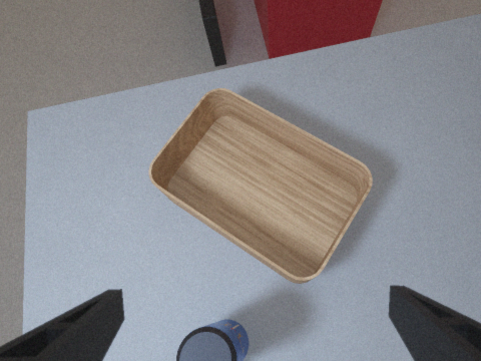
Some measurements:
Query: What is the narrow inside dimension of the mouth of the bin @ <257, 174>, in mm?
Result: 151
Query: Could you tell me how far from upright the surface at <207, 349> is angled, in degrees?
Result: 90
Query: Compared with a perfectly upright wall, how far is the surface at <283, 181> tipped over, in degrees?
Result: 90
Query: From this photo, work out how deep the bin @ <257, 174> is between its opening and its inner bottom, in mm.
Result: 68
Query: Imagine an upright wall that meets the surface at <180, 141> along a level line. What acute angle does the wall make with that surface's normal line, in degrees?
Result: 90
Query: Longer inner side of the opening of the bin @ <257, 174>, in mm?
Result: 233
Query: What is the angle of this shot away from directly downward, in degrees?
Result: 20
